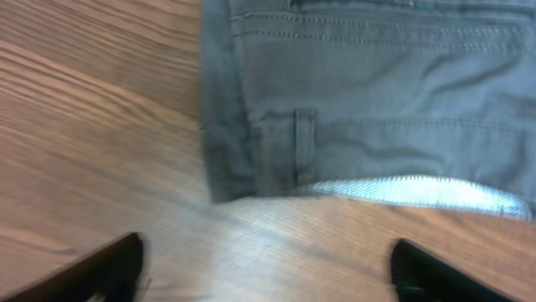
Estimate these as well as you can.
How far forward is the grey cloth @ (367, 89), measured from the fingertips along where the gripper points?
4.8in
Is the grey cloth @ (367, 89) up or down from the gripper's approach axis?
up
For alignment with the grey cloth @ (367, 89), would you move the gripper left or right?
right
